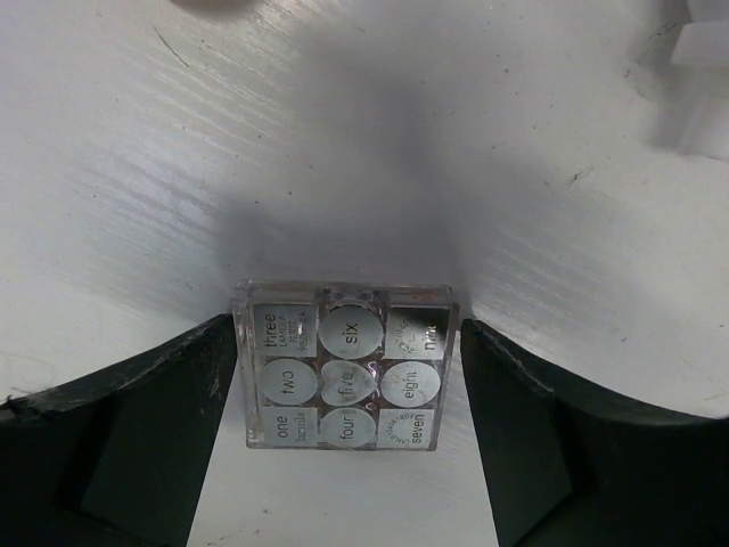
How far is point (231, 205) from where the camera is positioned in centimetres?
13.1

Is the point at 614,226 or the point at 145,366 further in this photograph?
the point at 614,226

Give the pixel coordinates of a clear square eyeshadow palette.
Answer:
[344,367]

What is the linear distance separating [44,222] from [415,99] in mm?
114

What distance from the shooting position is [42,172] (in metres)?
0.12

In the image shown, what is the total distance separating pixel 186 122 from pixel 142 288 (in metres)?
0.06

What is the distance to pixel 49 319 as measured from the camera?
0.483 feet

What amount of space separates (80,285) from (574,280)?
0.523 ft

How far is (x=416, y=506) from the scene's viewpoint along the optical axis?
0.640ft

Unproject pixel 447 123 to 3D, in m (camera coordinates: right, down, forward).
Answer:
(0.023, -0.042, 0.122)

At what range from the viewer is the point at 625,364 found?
0.16 metres

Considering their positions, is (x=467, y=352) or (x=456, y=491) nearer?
(x=467, y=352)

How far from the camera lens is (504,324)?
15.2 cm

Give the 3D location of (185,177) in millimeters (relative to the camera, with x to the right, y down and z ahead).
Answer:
(-51, -29, 127)

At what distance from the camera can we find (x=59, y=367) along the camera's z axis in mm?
156

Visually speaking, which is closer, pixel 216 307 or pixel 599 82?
pixel 599 82

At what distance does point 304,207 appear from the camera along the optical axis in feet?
0.43
